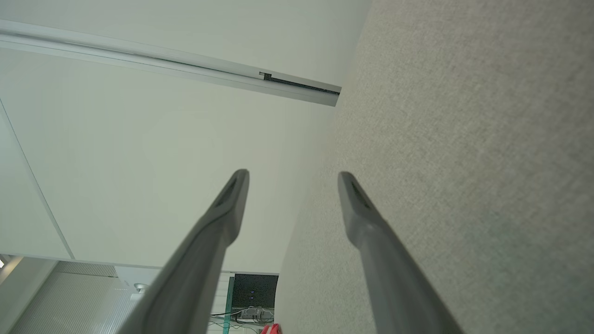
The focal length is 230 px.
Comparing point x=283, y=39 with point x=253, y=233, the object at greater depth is point x=253, y=233.
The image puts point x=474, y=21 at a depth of 0.141 m.
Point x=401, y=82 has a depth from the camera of 0.206 m.
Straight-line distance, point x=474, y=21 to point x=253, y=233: 1.018 m.
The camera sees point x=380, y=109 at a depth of 0.234 m.
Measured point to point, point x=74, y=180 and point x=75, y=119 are 0.263 m apart.
